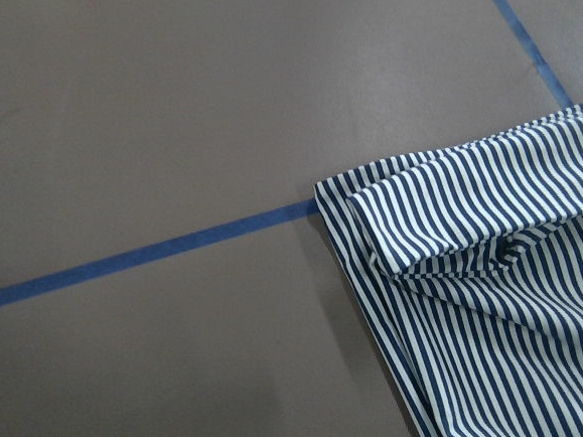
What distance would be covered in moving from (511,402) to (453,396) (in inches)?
1.20

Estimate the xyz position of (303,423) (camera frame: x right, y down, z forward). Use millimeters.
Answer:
(6, 106, 242)

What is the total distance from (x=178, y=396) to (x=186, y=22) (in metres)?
0.251

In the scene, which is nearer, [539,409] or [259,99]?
[539,409]

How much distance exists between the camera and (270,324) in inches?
10.24

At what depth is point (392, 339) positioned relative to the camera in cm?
25.2

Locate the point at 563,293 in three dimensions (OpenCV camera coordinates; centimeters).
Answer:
(15.3, 4.2, 26.0)

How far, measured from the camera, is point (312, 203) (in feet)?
0.936

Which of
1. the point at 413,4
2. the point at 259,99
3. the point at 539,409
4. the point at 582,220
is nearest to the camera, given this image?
the point at 539,409

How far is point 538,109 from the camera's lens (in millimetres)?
310

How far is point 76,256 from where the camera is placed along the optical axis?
27.4 cm

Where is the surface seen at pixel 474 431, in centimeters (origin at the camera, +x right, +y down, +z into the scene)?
(9.3, 10.8, 23.4)

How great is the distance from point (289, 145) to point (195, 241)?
0.085 metres

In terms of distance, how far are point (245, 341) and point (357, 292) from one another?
6.8cm

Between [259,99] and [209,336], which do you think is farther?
[259,99]

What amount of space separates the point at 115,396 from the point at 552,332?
0.236 metres

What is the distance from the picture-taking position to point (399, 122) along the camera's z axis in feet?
1.001

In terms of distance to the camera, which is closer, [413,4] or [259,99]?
[259,99]

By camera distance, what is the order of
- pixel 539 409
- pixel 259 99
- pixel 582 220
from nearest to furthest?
pixel 539 409 → pixel 582 220 → pixel 259 99

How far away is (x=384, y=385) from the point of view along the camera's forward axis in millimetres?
249

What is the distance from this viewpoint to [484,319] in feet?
0.841

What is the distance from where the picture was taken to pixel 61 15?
0.339m

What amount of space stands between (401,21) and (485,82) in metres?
0.075
